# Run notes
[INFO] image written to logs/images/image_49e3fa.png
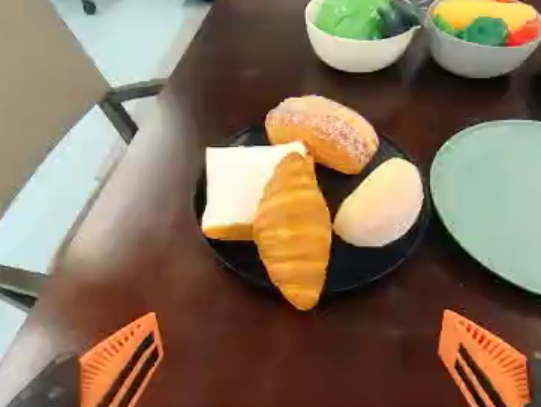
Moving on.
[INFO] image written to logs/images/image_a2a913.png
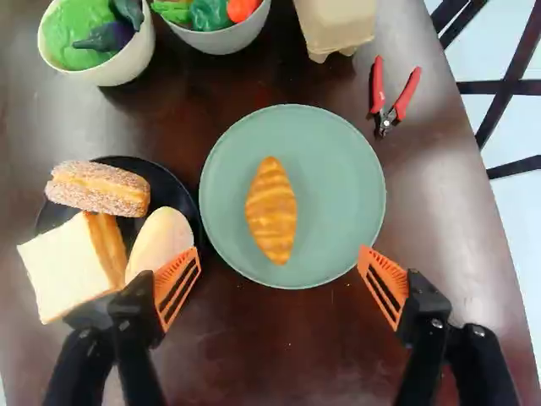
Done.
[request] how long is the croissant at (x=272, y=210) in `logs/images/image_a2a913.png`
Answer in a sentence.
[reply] I'd put the croissant at (x=272, y=210) in `logs/images/image_a2a913.png` at 138 millimetres.
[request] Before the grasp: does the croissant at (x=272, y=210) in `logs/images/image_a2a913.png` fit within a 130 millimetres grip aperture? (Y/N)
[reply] Y.
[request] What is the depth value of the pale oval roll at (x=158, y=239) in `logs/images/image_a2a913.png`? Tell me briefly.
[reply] 241 millimetres or so.
